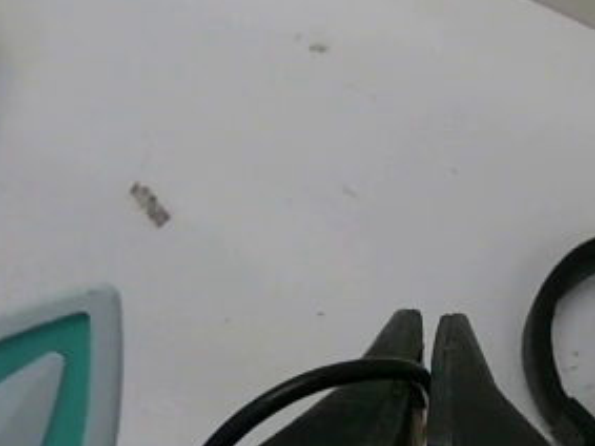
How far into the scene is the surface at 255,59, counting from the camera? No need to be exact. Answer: ~56 cm
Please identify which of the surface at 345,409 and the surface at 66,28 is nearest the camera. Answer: the surface at 345,409
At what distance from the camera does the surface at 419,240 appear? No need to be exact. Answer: ~50 cm
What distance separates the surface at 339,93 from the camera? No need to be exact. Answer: ~55 cm
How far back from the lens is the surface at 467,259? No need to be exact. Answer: ~49 cm
